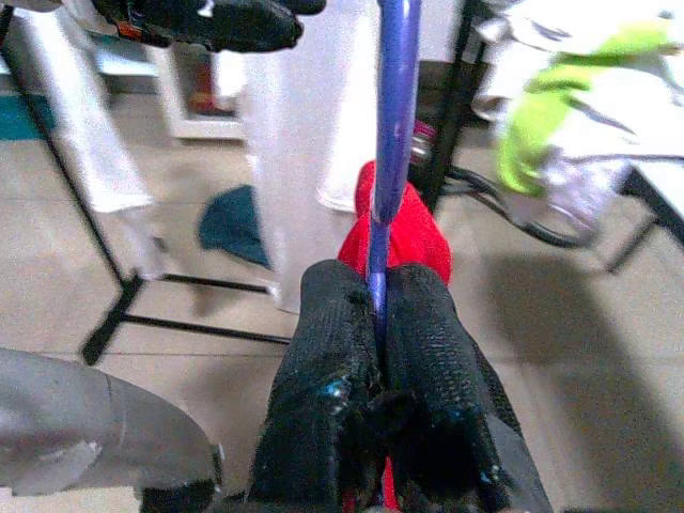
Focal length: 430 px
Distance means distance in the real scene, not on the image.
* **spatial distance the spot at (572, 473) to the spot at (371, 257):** 0.973 m
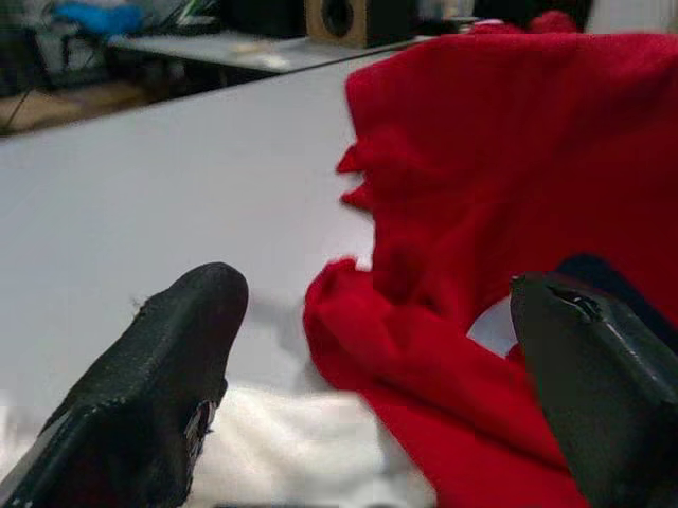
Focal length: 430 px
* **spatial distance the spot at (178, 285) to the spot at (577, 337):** 0.075 m
